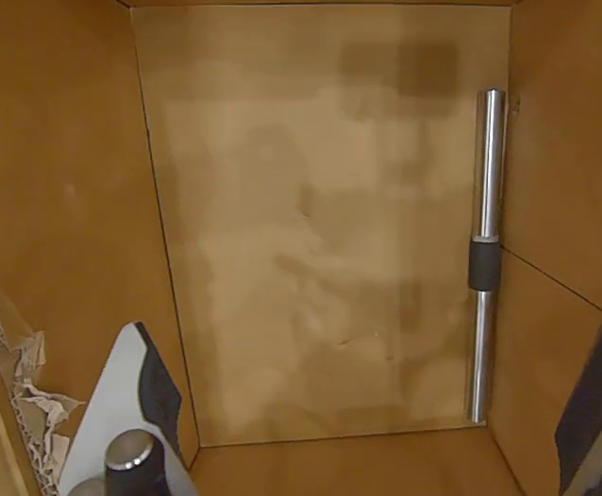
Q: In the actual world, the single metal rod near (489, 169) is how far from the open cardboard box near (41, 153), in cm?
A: 23 cm
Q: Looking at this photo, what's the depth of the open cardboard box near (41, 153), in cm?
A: 21 cm
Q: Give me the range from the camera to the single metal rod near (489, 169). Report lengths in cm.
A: 27 cm
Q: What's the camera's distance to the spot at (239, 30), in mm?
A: 277 mm
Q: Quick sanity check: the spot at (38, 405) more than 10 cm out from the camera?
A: yes
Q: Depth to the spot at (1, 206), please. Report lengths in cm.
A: 19 cm
